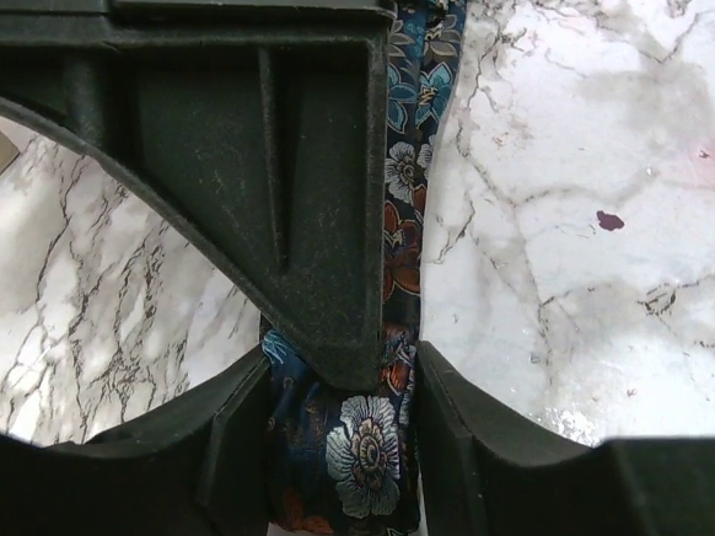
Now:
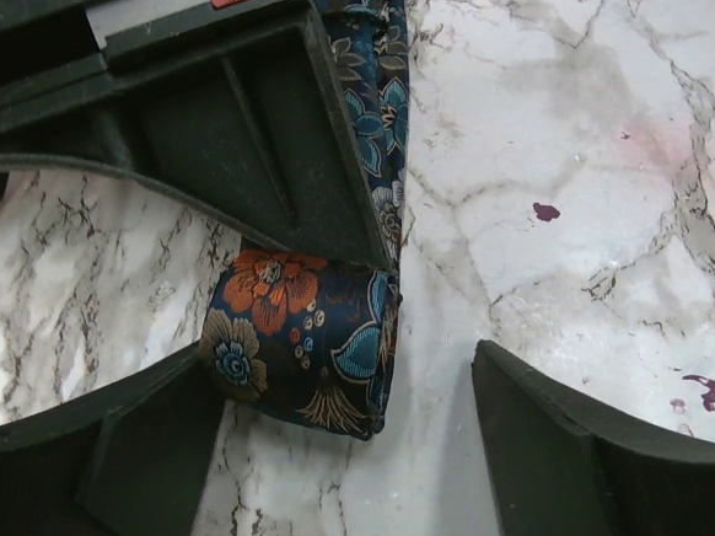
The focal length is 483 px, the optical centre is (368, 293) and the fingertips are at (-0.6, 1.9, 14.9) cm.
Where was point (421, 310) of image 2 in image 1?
[469, 300]
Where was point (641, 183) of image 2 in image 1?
out of view
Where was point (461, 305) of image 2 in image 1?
[510, 301]
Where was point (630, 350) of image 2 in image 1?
[683, 370]
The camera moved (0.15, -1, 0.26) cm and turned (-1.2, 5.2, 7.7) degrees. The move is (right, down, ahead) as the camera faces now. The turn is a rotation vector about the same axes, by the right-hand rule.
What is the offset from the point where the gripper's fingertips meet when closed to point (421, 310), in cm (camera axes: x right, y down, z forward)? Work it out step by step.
Same point in image 1: (469, 300)
Lens distortion: small
Without the rotation = (469, 300) rotated by (1.2, -5.2, -7.7) degrees = (423, 279)
Shift in y = 279 - 310 = -31 px
Pixels from centre = 279 - 293 = -14 px
Depth = (focal length * move down - pixels from centre * move ahead) / shift = (483 * (-1) - (-14) * 0.26) / (-31) = (-483 - (-3.64)) / (-31) = -479.36 / (-31) = 15.5 cm
Right of the camera = (x - centre x) * depth / focal length = (421 - 368) * 15.5 / 483 = 1.7 cm
Down from the camera = (y - centre y) * depth / focal length = (310 - 293) * 15.5 / 483 = 0.5 cm
Offset = (right, down, depth) - fingertips = (1.7, 0.5, 15.5) - (-0.6, 1.9, 14.9) = (2.3, -1.4, 0.6) cm
Would closing now pinch that exact spot? maybe
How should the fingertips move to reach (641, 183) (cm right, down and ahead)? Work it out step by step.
Same point in image 1: out of view, so can't triangulate
Depth by eye ≈ 17.8 cm
Right of the camera = (x - centre x) * depth / focal length = (641 - 368) * 17.8 / 483 = 10.1 cm
Down from the camera = (y - centre y) * depth / focal length = (183 - 293) * 17.8 / 483 = -4.1 cm
Offset = (right, down, depth) - fingertips = (10.1, -4.1, 17.8) - (-0.6, 1.9, 14.9) = (10.7, -6.0, 2.9) cm
Would closing now pinch that exact spot? no
